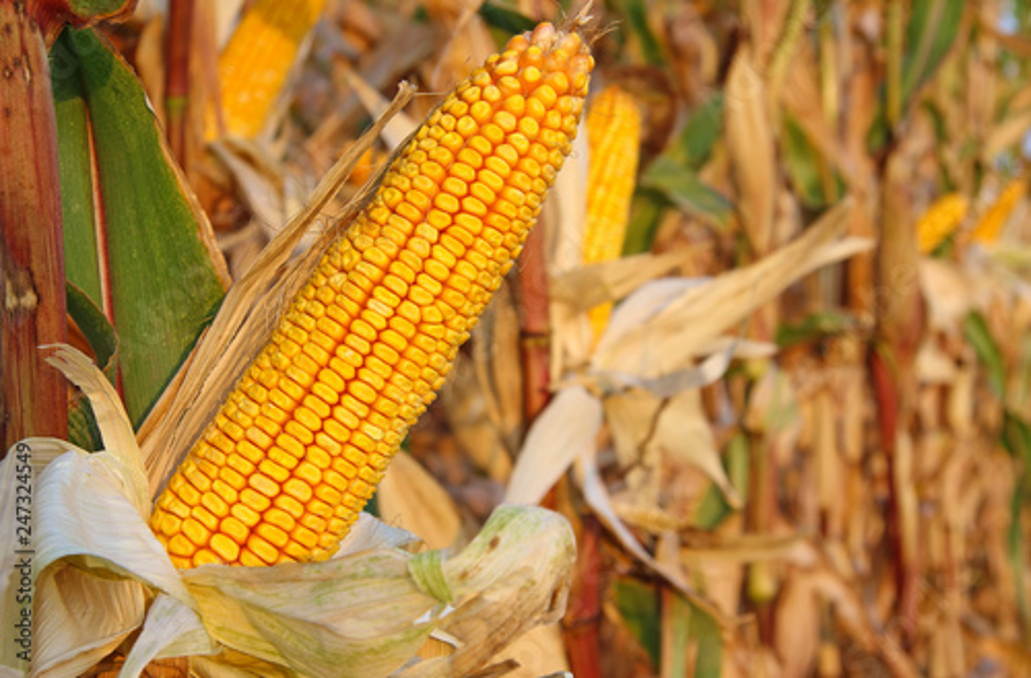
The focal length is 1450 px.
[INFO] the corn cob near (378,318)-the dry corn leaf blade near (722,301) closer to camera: corn cob
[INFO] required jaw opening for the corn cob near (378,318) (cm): 4.9
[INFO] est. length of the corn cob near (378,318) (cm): 20.0
